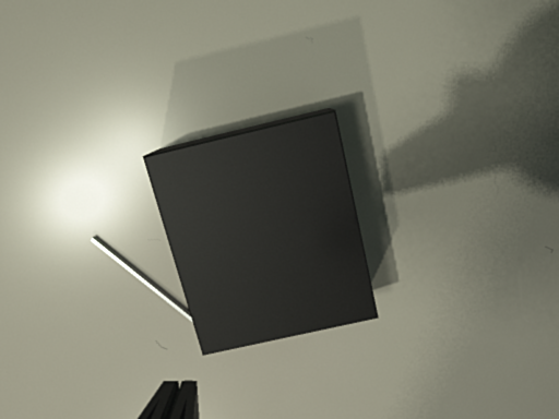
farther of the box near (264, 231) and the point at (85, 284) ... point at (85, 284)
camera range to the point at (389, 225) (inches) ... 9.1
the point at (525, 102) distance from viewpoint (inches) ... 8.6
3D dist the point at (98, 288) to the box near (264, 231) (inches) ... 3.7
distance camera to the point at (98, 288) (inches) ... 9.4
